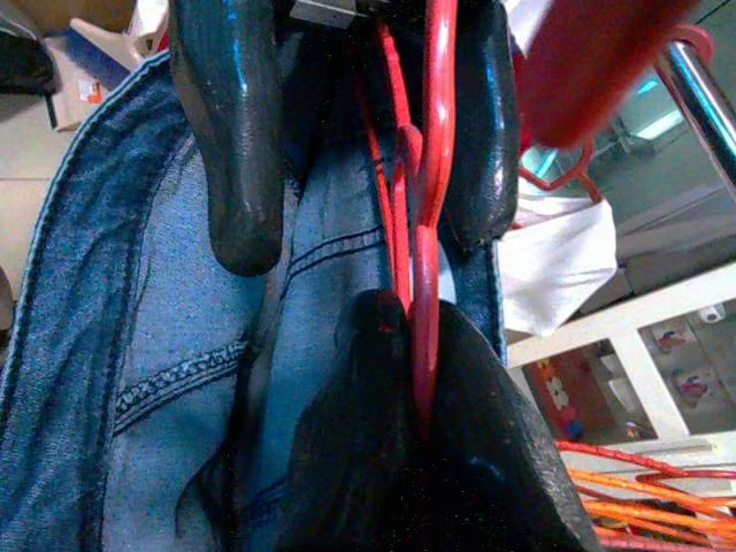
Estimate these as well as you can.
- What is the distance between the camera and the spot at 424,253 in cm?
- Around 7.5 centimetres.
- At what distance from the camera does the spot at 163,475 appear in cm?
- Around 16.6 centimetres.
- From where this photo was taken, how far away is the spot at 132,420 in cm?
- Around 16.5 centimetres.
